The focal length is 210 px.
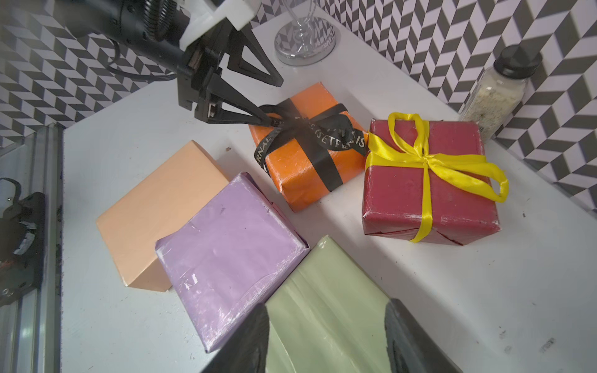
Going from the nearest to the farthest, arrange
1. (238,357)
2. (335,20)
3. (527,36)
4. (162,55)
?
(238,357) → (162,55) → (527,36) → (335,20)

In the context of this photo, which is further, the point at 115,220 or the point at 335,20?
the point at 335,20

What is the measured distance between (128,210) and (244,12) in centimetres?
29.2

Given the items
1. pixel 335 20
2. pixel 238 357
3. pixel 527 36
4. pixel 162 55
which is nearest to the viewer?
pixel 238 357

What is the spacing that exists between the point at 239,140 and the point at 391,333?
410 millimetres

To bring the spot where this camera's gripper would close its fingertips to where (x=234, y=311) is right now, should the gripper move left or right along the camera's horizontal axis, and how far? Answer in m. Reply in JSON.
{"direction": "left", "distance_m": 0.076}

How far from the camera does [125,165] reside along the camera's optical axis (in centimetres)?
43.3

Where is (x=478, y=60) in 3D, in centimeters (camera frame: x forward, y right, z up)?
(32.2, 26.3, 18.8)

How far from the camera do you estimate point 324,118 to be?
0.30 metres

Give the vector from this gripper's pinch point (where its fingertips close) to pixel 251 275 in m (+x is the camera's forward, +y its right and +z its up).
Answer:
(0.134, -0.062, -0.036)

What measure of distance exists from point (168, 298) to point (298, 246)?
0.739 ft

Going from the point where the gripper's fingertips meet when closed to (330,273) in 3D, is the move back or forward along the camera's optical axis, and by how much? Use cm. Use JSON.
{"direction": "forward", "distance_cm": 13.5}

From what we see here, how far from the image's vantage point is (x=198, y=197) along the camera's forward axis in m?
0.29

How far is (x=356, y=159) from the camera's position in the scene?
30.2 centimetres

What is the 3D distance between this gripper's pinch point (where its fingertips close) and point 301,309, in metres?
0.14

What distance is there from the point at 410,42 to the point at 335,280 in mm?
438

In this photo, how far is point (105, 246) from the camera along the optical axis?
0.36m

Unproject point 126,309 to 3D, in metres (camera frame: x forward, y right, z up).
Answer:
(0.309, -0.268, -0.163)

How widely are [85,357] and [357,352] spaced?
0.37m

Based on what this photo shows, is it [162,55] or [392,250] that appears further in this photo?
[392,250]

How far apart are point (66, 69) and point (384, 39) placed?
70.6cm

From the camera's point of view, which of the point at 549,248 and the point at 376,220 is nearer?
the point at 376,220

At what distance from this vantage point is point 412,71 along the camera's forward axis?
1.417 feet

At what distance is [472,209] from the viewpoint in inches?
8.92

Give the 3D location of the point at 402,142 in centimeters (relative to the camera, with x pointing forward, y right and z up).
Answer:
(26.8, 12.1, 5.9)

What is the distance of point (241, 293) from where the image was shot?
0.22m

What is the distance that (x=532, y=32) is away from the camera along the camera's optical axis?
255 millimetres
